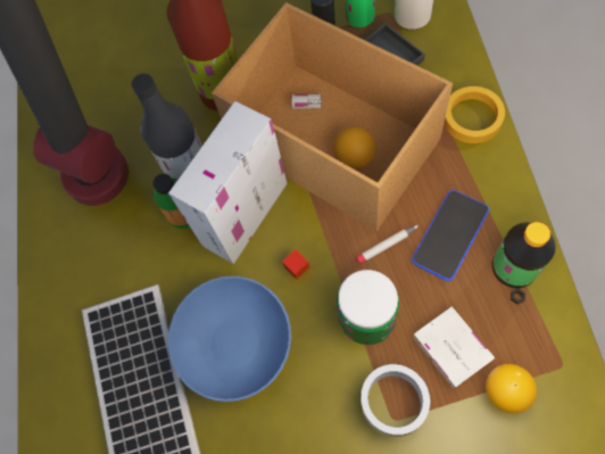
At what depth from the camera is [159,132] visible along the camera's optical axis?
0.943 meters

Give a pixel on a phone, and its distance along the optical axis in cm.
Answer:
(450, 234), 106.7 cm

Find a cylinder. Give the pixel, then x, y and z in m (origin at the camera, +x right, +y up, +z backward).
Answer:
[323, 5], at (0.038, 0.394, -1.167)

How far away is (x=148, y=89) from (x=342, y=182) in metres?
0.317

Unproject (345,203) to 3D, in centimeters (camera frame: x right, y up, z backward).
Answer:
(6.7, 3.9, -106.4)

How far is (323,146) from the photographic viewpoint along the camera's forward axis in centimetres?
114.7

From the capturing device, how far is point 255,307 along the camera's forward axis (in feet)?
3.423

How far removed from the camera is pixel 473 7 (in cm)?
198.2

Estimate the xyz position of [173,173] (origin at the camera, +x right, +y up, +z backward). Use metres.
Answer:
(-0.206, 0.086, -1.048)

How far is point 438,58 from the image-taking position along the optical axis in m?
1.197

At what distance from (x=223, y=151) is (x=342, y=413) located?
0.419m

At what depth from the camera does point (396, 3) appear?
118.8 cm

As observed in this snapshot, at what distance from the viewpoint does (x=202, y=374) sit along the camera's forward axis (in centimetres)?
100.8

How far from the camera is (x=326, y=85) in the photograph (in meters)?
1.191
